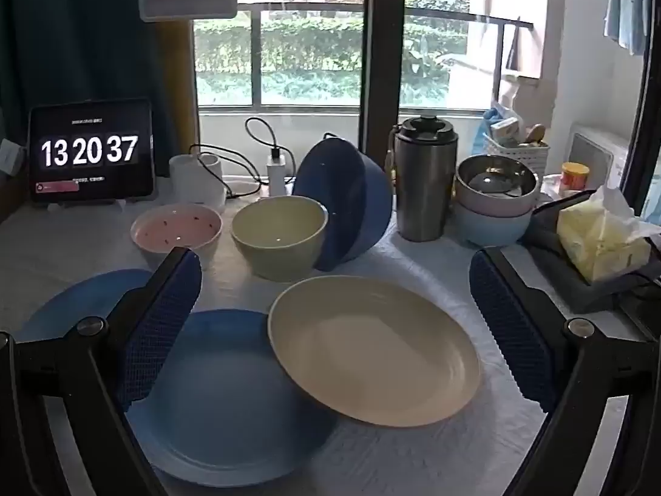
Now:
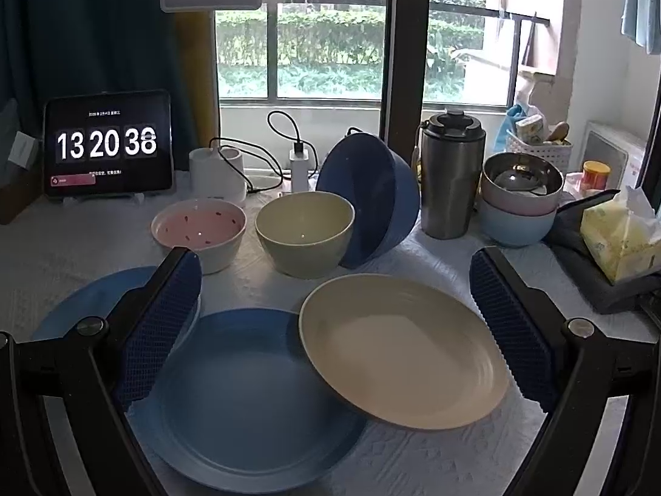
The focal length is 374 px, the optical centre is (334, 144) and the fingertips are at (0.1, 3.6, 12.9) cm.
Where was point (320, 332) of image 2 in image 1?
[291, 333]
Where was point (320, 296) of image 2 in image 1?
[290, 297]
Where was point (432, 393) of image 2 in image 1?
[404, 392]
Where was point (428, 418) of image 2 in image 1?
[400, 416]
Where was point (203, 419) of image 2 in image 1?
[179, 416]
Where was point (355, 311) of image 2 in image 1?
[327, 311]
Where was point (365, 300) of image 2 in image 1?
[336, 301]
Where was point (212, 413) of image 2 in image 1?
[187, 410]
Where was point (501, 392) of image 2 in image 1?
[471, 390]
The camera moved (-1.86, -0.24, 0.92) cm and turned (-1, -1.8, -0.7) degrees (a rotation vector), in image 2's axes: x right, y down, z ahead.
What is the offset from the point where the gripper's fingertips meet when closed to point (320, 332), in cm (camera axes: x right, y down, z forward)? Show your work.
In image 1: (291, 333)
Lens distortion: too large to triangulate
Depth by eye ≈ 30.2 cm
Right of the camera ≈ -1.3 cm
Down from the camera ≈ 16.7 cm
From the fingertips = (right, down, depth) - fingertips = (-1.3, 16.7, 30.2) - (0.1, 3.6, 12.9) = (-1.4, 13.1, 17.3) cm
Between the fingers? no
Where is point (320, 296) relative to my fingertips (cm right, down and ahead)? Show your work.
In image 1: (290, 297)
Lens distortion: too large to triangulate
Depth by eye ≈ 32.3 cm
Right of the camera ≈ -1.3 cm
Down from the camera ≈ 13.9 cm
From the fingertips = (right, down, depth) - fingertips = (-1.3, 13.9, 32.3) - (0.1, 3.6, 12.9) = (-1.4, 10.3, 19.4) cm
Between the fingers? no
